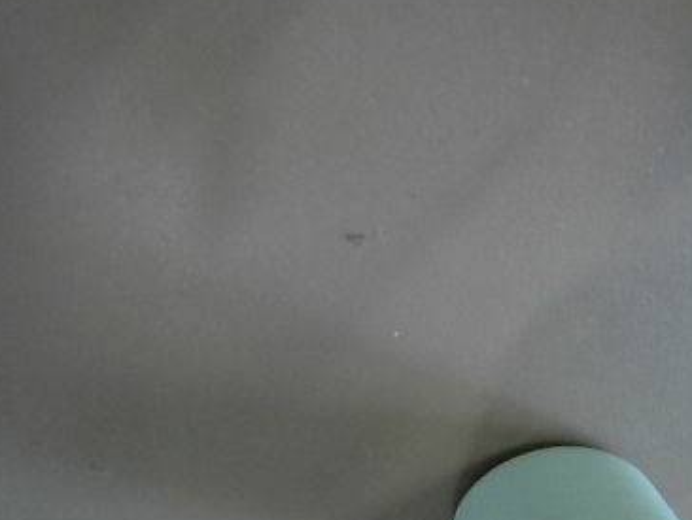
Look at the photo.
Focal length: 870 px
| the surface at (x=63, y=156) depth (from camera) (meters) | 0.19 |
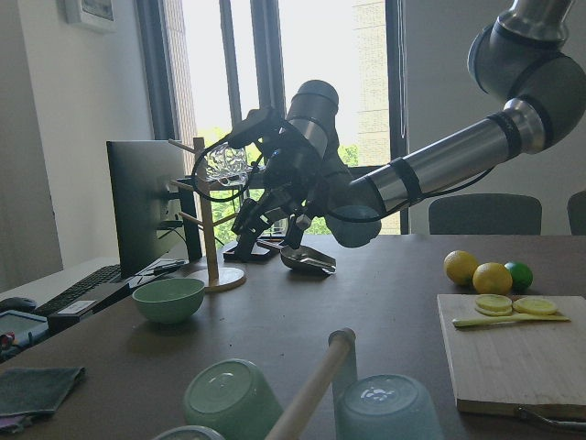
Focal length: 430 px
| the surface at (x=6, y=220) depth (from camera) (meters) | 2.41 |
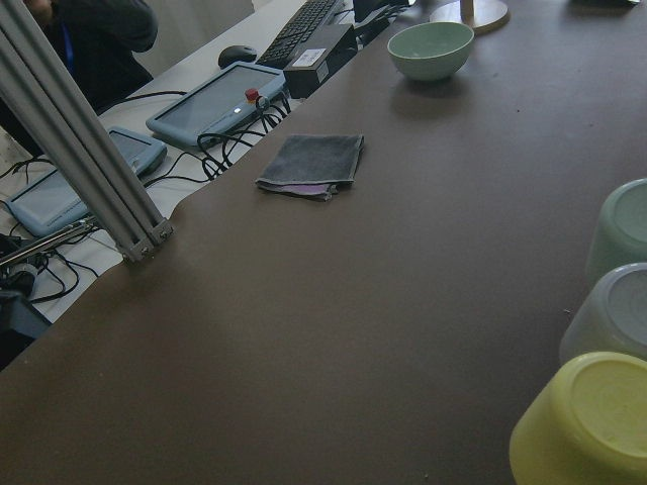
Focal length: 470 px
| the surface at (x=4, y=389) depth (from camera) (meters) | 0.50 |
